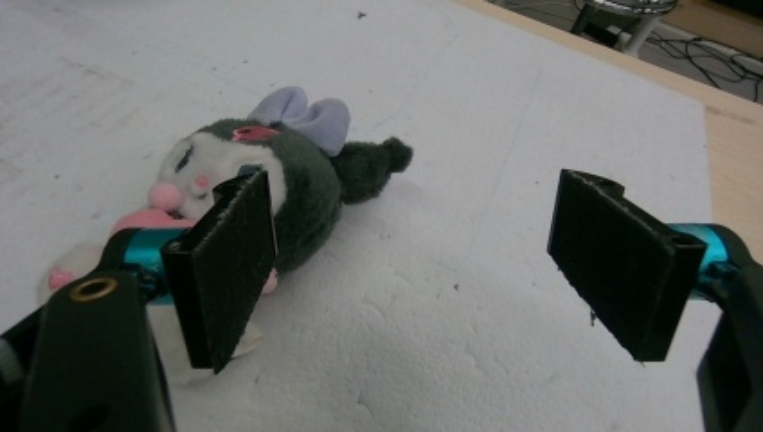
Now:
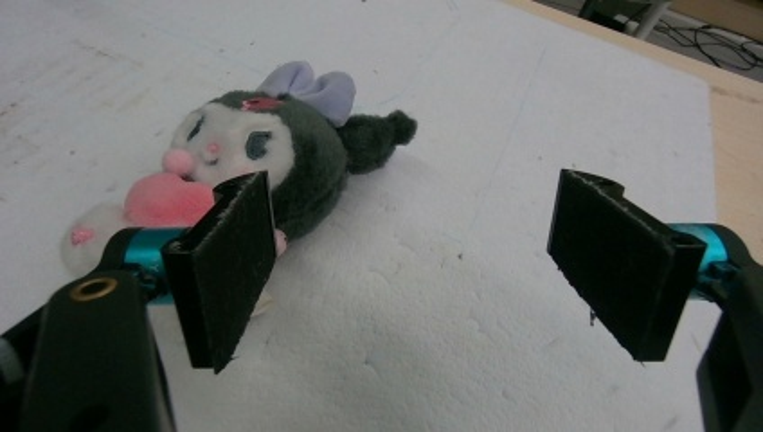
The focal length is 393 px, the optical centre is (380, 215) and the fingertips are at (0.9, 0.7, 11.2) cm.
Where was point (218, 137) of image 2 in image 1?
[207, 170]
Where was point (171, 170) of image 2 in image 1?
[157, 205]
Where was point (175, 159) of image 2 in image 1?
[161, 194]
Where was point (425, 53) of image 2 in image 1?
[421, 72]
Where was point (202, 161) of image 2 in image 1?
[190, 195]
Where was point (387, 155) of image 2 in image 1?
[382, 185]
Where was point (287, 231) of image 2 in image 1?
[278, 266]
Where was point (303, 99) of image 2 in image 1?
[296, 128]
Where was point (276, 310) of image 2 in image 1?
[266, 346]
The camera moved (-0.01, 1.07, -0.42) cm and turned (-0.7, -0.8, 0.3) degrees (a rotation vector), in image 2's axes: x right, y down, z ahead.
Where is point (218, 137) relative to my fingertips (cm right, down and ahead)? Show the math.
Match in image 1: (207, 170)
Lens distortion: small
With the camera's turn undone = (207, 170) rotated by (0.7, 0.8, -0.3) degrees = (213, 166)
Disparity in y = 166 − 137 = 29 px
Pixels from centre = 166 − 215 = -49 px
Depth = (focal length × move down − pixels from centre × move ahead) / disparity = (393 × 1.07 − (-49) × (-0.42)) / 29 = (420.51 − 20.58) / 29 = 399.93 / 29 = 13.8 cm
Right of the camera = (x − centre x) × depth / focal length = (218 − 380) × 13.8 / 393 = -5.7 cm
Down from the camera = (y − centre y) × depth / focal length = (137 − 215) × 13.8 / 393 = -2.7 cm
From the fingertips = (right, down, depth) − fingertips = (-5.7, -2.7, 13.8) − (0.9, 0.7, 11.2) = (-6.6, -3.4, 2.6) cm
If I closed now, would that point be between the fingertips? no
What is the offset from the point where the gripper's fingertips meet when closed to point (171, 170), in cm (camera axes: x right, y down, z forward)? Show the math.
Match in image 1: (157, 205)
Lens distortion: small
With the camera's turn undone = (157, 205) rotated by (0.7, 0.8, -0.3) degrees = (164, 201)
Disparity in y = 201 − 170 = 31 px
Pixels from centre = 201 − 215 = -14 px
Depth = (focal length × move down − pixels from centre × move ahead) / disparity = (393 × 1.07 − (-14) × (-0.42)) / 31 = (420.51 − 5.88) / 31 = 414.63 / 31 = 13.4 cm
Right of the camera = (x − centre x) × depth / focal length = (171 − 380) × 13.4 / 393 = -7.1 cm
Down from the camera = (y − centre y) × depth / focal length = (170 − 215) × 13.4 / 393 = -1.5 cm
From the fingertips = (right, down, depth) − fingertips = (-7.1, -1.5, 13.4) − (0.9, 0.7, 11.2) = (-8.0, -2.2, 2.2) cm
If I closed now, would that point be between the fingertips? no
